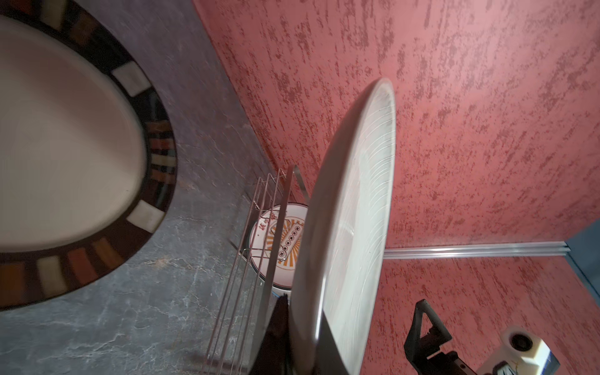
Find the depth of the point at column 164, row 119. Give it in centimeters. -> ~25.4 centimeters
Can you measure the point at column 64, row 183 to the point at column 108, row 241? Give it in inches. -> ~2.2 inches
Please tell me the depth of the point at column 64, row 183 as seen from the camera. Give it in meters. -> ~0.173 meters
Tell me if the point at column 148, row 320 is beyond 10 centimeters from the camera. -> yes
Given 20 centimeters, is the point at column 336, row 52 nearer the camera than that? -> no
